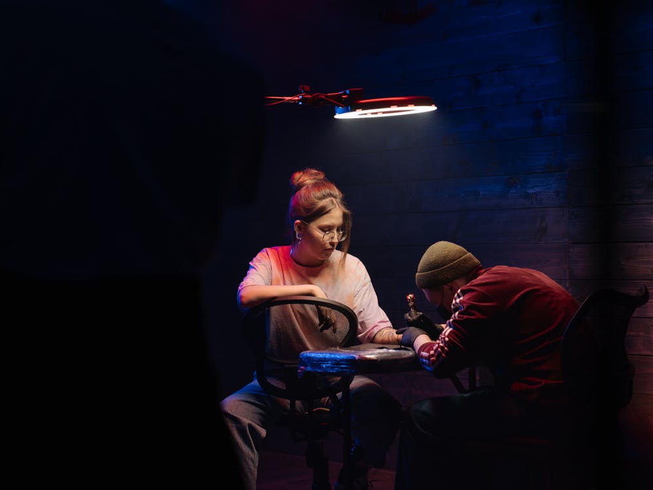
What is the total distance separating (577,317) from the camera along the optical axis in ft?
7.30

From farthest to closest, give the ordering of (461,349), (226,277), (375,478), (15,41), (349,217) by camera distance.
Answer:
(226,277), (375,478), (349,217), (461,349), (15,41)

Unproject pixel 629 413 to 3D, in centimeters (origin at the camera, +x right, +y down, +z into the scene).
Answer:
(146, 81, 363)

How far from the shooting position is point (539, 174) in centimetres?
380

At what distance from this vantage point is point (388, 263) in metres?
4.27

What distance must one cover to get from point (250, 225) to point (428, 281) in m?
2.12

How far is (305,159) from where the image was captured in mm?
4545

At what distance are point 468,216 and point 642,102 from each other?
1007 millimetres

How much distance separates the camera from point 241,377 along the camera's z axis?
4.76 m

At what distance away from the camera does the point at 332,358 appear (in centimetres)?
246

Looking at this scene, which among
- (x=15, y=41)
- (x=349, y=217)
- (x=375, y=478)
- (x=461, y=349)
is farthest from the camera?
(x=375, y=478)

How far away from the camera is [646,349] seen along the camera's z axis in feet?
11.7

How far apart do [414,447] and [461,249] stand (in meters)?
0.74

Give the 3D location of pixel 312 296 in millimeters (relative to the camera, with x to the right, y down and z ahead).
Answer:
(-54, 201, 2880)

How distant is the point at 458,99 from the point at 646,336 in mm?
1532

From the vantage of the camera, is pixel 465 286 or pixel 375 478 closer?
pixel 465 286

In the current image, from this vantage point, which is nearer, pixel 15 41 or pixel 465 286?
pixel 15 41

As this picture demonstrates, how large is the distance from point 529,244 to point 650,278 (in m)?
0.59

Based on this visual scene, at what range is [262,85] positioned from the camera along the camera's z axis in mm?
890

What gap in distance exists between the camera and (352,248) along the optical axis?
4.38m

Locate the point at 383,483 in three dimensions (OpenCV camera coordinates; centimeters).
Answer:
(30, 127, 396)

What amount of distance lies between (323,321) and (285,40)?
7.65 feet

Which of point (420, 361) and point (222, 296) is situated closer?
point (420, 361)
